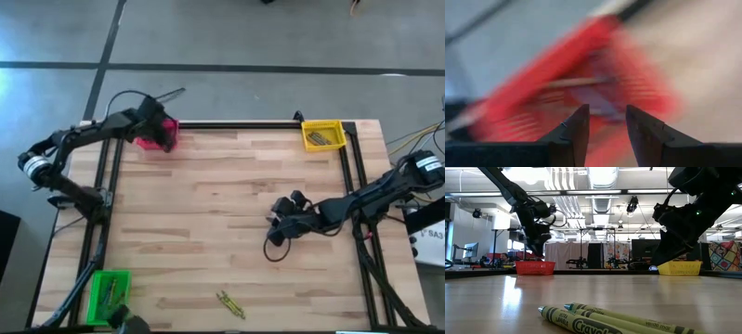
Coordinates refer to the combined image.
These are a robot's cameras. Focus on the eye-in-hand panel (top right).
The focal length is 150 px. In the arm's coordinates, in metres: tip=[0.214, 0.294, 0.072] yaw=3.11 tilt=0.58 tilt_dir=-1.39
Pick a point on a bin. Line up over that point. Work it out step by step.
Bin: pixel (584, 88)
Spot straight below the gripper: (612, 113)
Gap right in the image: about -0.034 m
Gap up in the image: about 0.031 m
Image right, in the arm's axes = (cos(yaw), sin(yaw)) = (cos(3.11), sin(3.11)) = (-1.000, 0.032)
Image up, in the arm's axes = (-sin(yaw), cos(yaw)) = (-0.032, -1.000)
Move = gap right * image right + gap up * image up = -0.034 * (-1.000, 0.032) + 0.031 * (-0.032, -1.000) = (0.033, -0.032) m
Goal = tip + move = (0.214, 0.294) + (0.033, -0.032) = (0.247, 0.262) m
Length of the move = sqrt(0.033^2 + (-0.032)^2) = 0.046 m
Lined up already (within 0.02 m)? 0.046 >= 0.02, so no
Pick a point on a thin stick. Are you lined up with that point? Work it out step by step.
Thin stick: pixel (575, 82)
Spot straight below the gripper: (612, 113)
Gap right in the image: about -0.045 m
Gap up in the image: about 0.039 m
Image right, in the arm's axes = (cos(yaw), sin(yaw)) = (cos(3.11), sin(3.11)) = (-1.000, 0.032)
Image up, in the arm's axes = (-sin(yaw), cos(yaw)) = (-0.032, -1.000)
Move = gap right * image right + gap up * image up = -0.045 * (-1.000, 0.032) + 0.039 * (-0.032, -1.000) = (0.044, -0.040) m
Goal = tip + move = (0.214, 0.294) + (0.044, -0.040) = (0.258, 0.254) m
Length of the move = sqrt(0.044^2 + (-0.040)^2) = 0.059 m
Lined up (within 0.02 m)? 0.059 >= 0.02, so no
